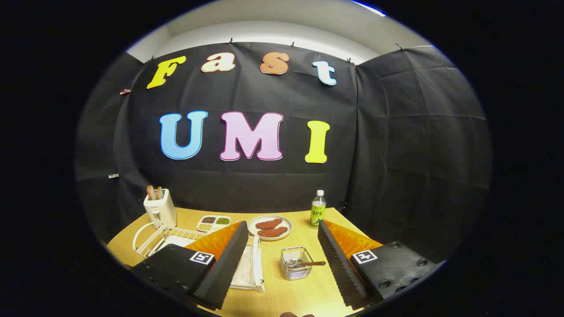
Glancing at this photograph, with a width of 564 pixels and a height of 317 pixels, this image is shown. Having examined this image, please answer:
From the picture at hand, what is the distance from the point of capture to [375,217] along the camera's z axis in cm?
83.4

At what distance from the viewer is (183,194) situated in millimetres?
679

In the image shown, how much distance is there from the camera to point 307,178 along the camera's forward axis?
0.895 m

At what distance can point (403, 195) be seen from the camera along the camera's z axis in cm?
67.1

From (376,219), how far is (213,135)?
4.020ft

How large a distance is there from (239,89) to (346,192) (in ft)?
3.579

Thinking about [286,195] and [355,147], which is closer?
[286,195]

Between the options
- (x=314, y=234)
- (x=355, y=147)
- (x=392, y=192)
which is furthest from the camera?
(x=355, y=147)

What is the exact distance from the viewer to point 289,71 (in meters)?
0.750

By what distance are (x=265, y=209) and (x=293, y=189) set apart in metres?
0.229

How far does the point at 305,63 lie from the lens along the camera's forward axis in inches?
30.23

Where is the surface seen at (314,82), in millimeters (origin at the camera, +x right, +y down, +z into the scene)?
(190, -635, 810)

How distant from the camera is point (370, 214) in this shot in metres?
0.880

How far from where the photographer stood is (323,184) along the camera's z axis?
941mm

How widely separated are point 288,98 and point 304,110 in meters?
0.124

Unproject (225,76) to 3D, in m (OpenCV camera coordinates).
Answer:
(-0.354, -0.593, 0.641)

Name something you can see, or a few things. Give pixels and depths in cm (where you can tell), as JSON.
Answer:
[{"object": "toaster", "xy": [159, 207]}, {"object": "green drink bottle", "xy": [317, 210], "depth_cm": 58.2}, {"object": "white wire dish rack", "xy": [152, 240]}, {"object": "worktop", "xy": [282, 295]}, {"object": "small wire basket", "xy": [295, 263]}]

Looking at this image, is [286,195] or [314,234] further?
[286,195]
